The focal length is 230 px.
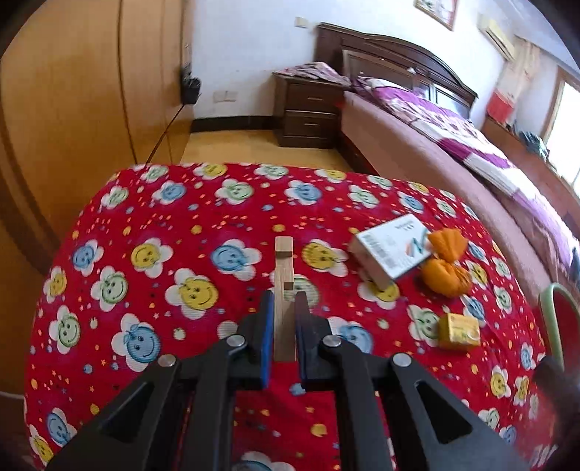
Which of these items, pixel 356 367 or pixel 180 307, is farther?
pixel 180 307

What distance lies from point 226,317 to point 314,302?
0.06 meters

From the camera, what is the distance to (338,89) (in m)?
1.27

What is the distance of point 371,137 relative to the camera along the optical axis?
1125 mm

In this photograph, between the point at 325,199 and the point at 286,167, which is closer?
the point at 325,199

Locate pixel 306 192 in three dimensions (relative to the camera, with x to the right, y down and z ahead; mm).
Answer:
(17, -47, 243)

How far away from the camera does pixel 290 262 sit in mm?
135

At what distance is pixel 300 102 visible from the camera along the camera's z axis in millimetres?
1294

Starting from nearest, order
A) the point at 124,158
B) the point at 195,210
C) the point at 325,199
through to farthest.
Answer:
1. the point at 195,210
2. the point at 325,199
3. the point at 124,158

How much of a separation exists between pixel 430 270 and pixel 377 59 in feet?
6.32

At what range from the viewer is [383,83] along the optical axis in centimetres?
118.7

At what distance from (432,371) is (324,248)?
0.14 meters

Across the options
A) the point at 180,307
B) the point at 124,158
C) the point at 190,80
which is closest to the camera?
the point at 180,307

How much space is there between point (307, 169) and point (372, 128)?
106.3cm

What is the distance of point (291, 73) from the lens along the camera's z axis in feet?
4.06

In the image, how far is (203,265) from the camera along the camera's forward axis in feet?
0.54

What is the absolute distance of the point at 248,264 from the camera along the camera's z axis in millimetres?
171

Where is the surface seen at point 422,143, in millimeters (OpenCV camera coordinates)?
(603, -419, 842)

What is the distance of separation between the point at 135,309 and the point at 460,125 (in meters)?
2.17

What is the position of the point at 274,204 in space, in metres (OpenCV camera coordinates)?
(-0.015, -0.030, 0.222)

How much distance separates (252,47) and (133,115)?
4.046ft

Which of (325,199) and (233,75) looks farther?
(233,75)

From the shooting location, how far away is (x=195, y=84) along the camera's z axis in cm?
100.4
